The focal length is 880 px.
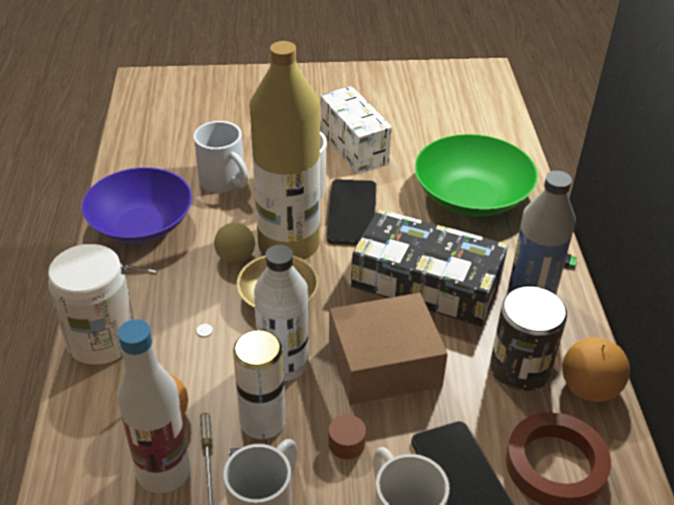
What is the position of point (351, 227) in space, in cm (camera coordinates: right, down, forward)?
(2.1, -3.5, 126.7)

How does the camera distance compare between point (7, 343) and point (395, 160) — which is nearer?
point (395, 160)

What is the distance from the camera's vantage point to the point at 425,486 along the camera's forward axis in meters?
0.898

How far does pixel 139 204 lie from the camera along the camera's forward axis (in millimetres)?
1303

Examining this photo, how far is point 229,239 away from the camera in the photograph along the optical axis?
1.182 m

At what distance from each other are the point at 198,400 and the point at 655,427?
81.7 centimetres

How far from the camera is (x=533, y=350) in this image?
1.011 m

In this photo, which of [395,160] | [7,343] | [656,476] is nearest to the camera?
[656,476]

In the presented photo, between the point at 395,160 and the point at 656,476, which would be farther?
the point at 395,160

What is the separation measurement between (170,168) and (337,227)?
0.299 m

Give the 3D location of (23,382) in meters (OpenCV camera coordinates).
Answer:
(-0.722, 0.299, 2.011)

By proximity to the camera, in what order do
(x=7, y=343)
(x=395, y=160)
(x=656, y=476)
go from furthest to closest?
(x=7, y=343) > (x=395, y=160) > (x=656, y=476)

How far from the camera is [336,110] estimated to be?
137.0 centimetres

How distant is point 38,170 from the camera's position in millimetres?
2585

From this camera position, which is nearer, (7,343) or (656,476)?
(656,476)

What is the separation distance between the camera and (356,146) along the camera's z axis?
4.398ft

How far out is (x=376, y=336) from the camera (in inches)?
41.14

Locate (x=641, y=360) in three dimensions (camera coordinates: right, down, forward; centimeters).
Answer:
(51.7, 18.3, 152.4)

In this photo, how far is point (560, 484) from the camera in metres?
0.948

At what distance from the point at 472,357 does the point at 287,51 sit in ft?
1.432

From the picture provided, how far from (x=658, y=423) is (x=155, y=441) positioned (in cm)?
91.2

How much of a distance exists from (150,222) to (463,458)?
1.870 ft

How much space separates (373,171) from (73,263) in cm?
52.3
